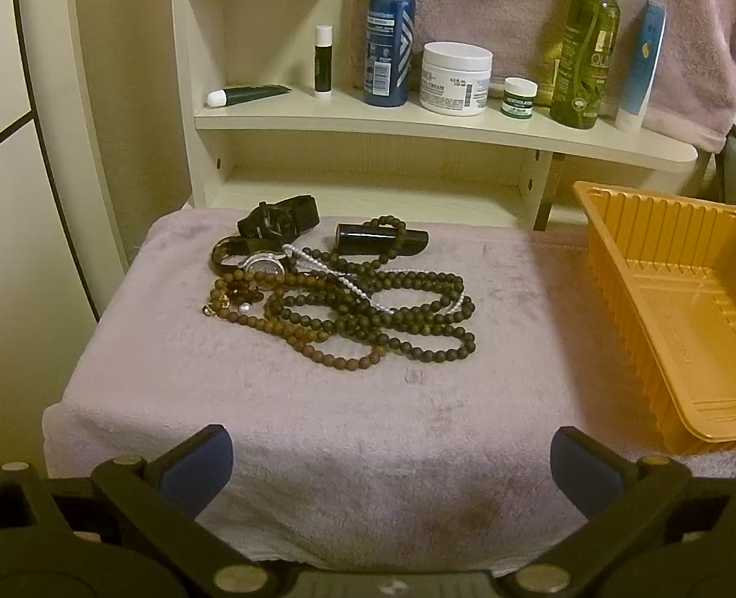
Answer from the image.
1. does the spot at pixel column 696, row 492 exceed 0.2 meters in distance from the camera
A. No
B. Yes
A.
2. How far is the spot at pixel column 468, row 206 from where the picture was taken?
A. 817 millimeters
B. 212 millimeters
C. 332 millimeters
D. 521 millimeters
D.
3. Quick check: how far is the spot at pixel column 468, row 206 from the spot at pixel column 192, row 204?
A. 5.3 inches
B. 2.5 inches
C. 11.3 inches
C.
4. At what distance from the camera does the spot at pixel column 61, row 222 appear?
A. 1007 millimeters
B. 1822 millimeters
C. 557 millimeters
C.
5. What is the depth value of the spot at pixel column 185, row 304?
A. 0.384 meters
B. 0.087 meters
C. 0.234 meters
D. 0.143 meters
A.
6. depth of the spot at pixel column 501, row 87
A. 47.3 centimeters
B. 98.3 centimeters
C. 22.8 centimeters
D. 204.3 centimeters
A.
